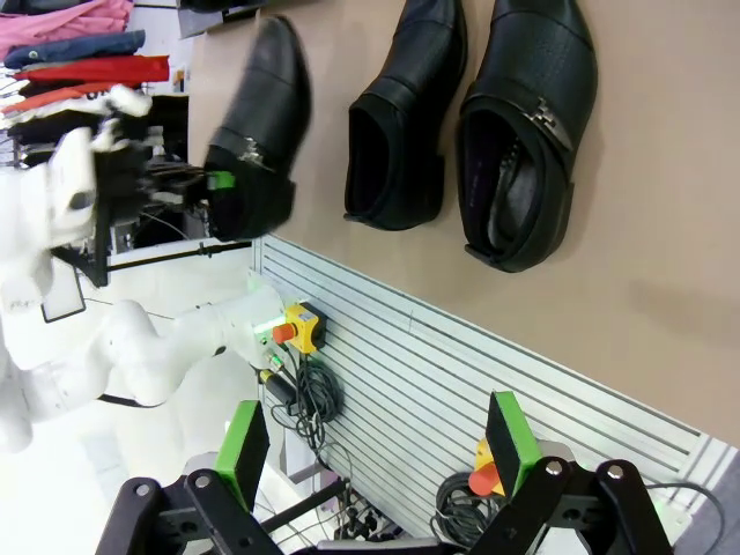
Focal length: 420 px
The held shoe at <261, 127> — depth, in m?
0.418
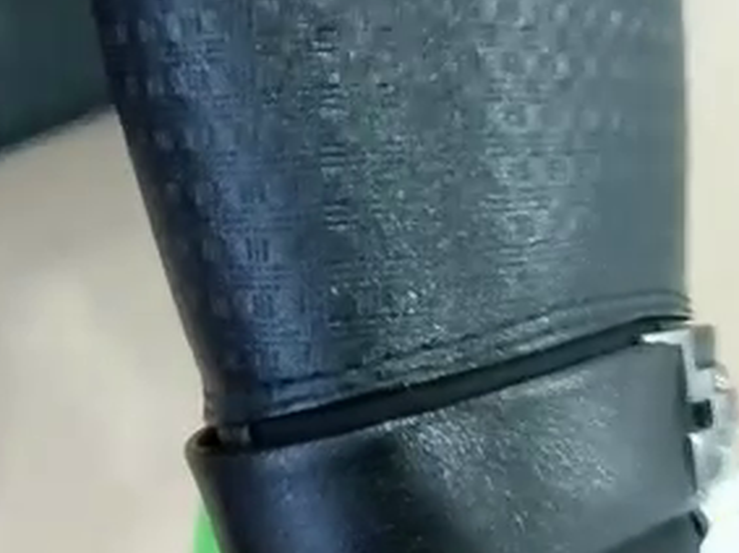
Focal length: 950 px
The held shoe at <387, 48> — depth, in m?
0.086
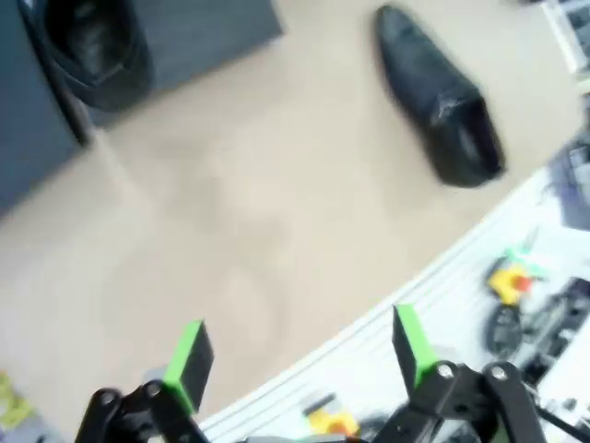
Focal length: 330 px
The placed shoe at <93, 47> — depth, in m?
0.222
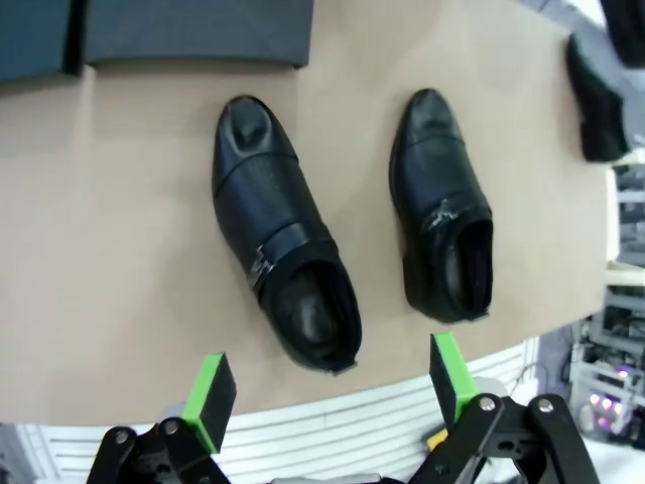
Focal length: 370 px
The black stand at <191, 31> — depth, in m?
0.267
